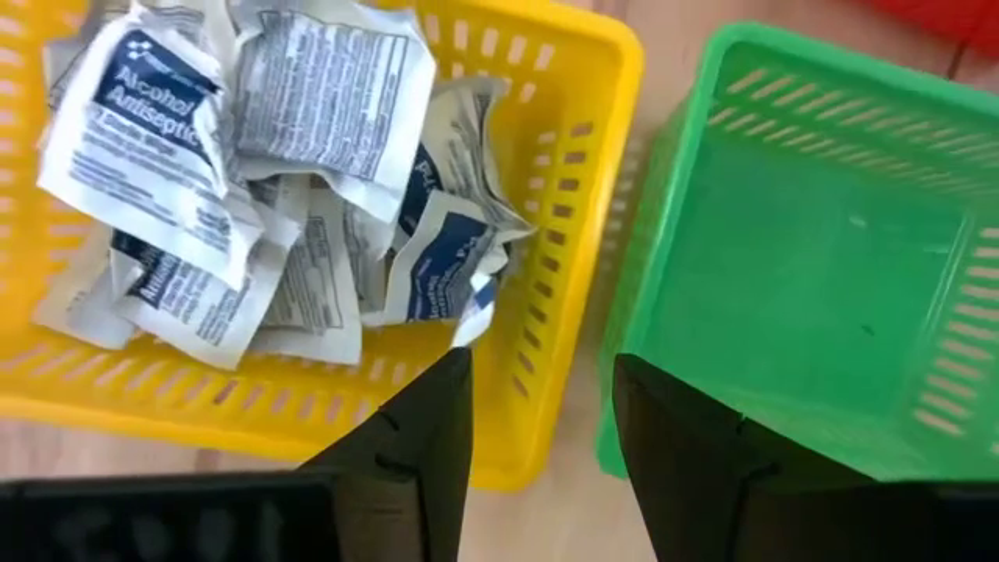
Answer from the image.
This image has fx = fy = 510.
Which border of the frame, right or left, lies furthest from the green tray near (806, 297)? -> left
Taking x to grow rightward, would the offset dx = x_centre - x_object for the wipe packet near (136, 133) be negative or positive? -> positive
Were the yellow tray near (275, 408) exchanged with an item placed at the very middle of the picture, in which direction, right or left, would the yellow tray near (275, 408) be carried? -> right
From the wrist camera's view, which side of the wipe packet near (136, 133) faces away from the gripper: left or right? -> left
